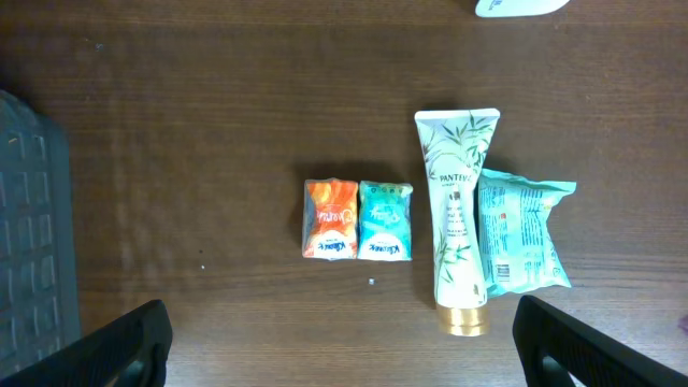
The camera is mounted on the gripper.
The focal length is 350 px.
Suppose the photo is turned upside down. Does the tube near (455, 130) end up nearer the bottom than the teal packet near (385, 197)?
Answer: yes
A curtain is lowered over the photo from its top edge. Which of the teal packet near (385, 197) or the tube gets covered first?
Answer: the tube
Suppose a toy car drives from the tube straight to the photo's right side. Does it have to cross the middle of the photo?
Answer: no
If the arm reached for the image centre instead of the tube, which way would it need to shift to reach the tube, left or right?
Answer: right
